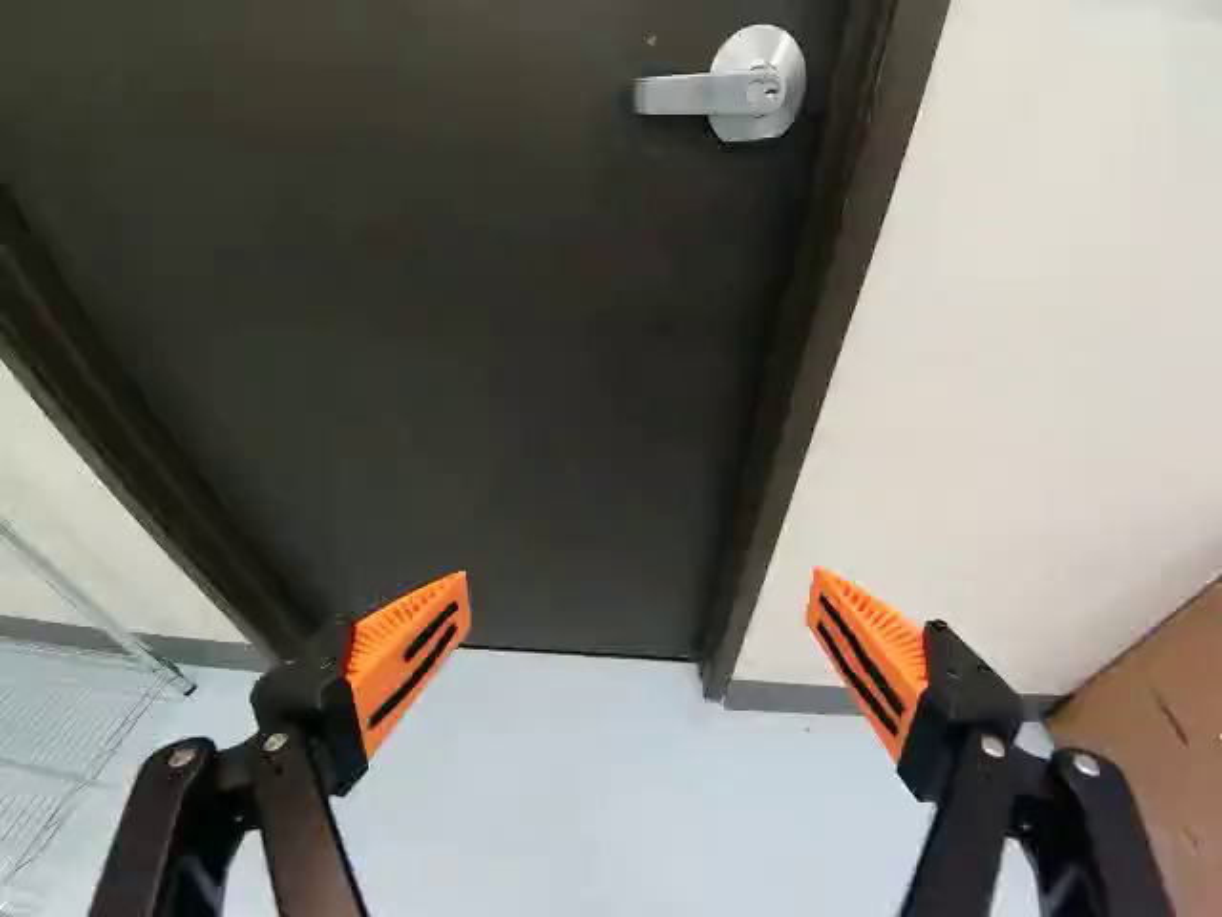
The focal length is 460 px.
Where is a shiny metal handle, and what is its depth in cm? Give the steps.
Pixel: (749, 94)
Endpoints: (636, 83), (804, 83)
Size in the image = 804 - 636 = 168 px
Actual size: about 14.1 cm
Depth = focal length * actual size / size in the image = 460 * 14.1 / 168 = 38.6 cm
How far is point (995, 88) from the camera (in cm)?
34.2
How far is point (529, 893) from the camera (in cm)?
72.1
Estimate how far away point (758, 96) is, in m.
0.363
